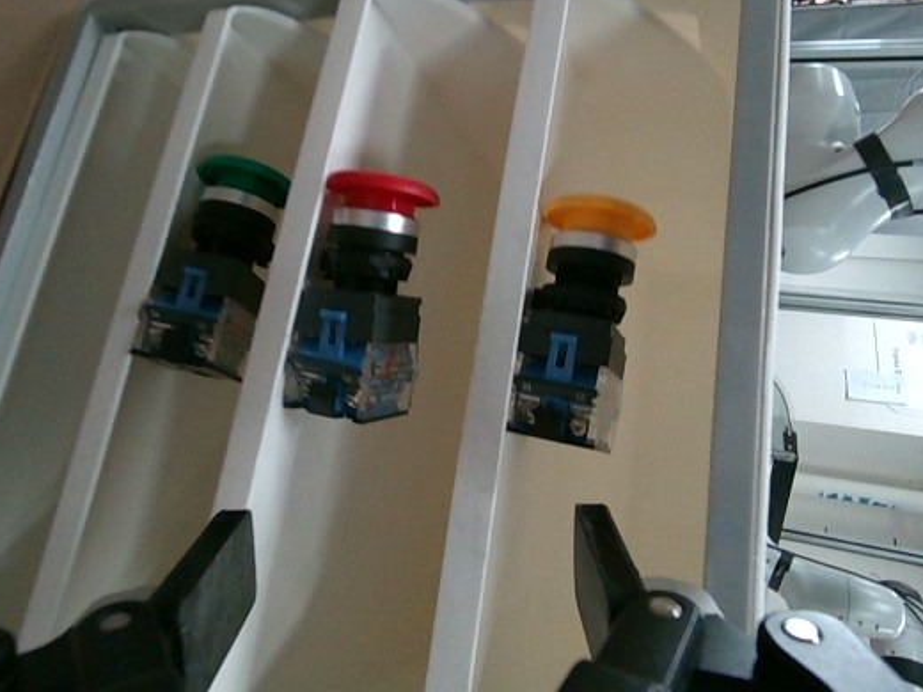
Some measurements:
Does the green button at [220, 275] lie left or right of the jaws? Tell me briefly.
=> Left for the green button at [220, 275].
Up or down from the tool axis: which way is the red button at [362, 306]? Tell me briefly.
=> You'd move up.
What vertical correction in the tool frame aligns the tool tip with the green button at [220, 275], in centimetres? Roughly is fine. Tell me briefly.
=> It's 6cm up.
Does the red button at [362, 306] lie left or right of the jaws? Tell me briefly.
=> Left for the red button at [362, 306].
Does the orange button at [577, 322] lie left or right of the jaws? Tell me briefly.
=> Right for the orange button at [577, 322].
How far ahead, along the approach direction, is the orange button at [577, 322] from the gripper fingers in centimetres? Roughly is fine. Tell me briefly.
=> Approximately 5cm.
